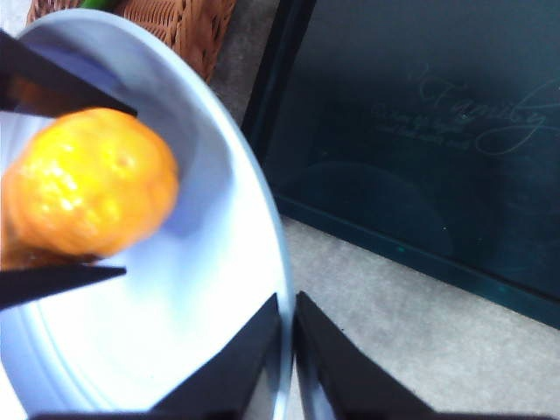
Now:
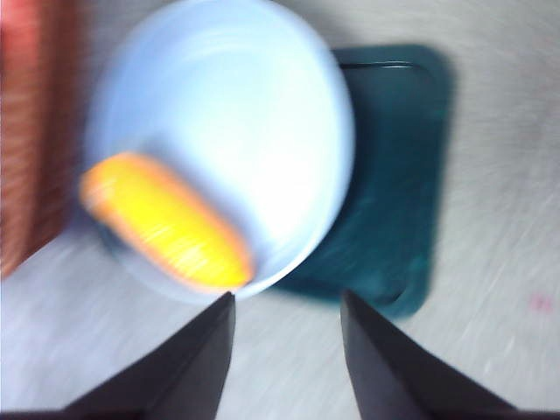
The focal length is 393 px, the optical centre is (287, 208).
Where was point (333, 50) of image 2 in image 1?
out of view
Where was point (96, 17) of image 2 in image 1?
out of view
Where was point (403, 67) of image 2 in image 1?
out of view
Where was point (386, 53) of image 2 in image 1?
out of view
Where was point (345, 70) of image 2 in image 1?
out of view
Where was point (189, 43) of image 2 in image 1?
out of view
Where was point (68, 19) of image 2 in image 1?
out of view
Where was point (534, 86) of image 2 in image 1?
out of view
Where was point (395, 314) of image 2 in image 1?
out of view
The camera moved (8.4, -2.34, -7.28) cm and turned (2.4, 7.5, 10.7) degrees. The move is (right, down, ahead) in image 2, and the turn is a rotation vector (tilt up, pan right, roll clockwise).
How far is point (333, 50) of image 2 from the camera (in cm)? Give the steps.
In image 1: out of view, so can't triangulate
Depth by eye ≈ 25.3 cm
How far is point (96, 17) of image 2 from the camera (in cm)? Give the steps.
In image 1: out of view, so can't triangulate
Depth by eye ≈ 34.6 cm
